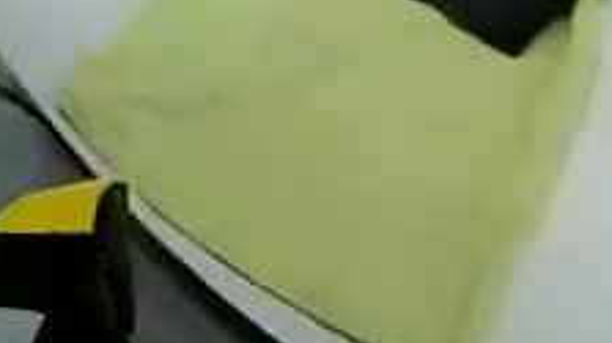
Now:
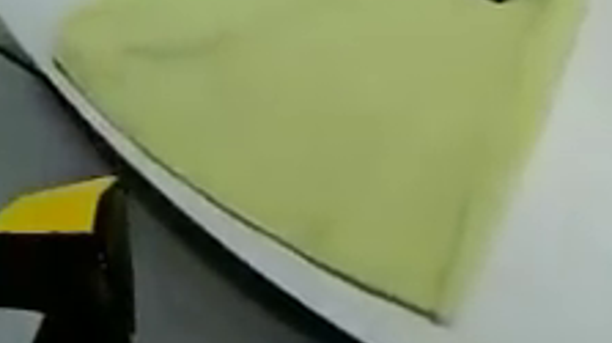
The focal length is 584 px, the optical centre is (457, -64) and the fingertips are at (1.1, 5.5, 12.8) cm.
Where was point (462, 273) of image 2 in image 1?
[473, 336]
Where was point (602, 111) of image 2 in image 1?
out of view
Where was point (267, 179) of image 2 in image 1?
[273, 238]
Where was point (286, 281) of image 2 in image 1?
[292, 340]
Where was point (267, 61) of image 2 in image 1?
[274, 116]
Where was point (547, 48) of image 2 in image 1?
[561, 102]
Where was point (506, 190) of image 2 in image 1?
[518, 249]
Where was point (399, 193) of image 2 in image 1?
[408, 254]
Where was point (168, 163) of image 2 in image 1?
[174, 219]
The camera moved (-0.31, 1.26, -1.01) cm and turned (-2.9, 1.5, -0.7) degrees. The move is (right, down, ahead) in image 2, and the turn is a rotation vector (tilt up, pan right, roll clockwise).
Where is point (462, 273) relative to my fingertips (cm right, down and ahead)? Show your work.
Match in image 1: (473, 336)
Lens distortion: too large to triangulate
Estimated depth ≈ 22.9 cm
Right of the camera ≈ 0.2 cm
Down from the camera ≈ 15.1 cm
Offset = (right, down, depth) − fingertips = (0.2, 15.1, 22.9) − (1.1, 5.5, 12.8) = (-0.9, 9.6, 10.1) cm
If I closed now, would that point be between the fingertips? no
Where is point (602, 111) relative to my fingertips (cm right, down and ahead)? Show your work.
Match in image 1: out of view, so can't triangulate
Estimated depth ≈ 28.2 cm
Right of the camera ≈ 7.4 cm
Down from the camera ≈ 8.9 cm
Offset = (right, down, depth) − fingertips = (7.4, 8.9, 28.2) − (1.1, 5.5, 12.8) = (6.3, 3.4, 15.4) cm
If I closed now, would that point be between the fingertips? no
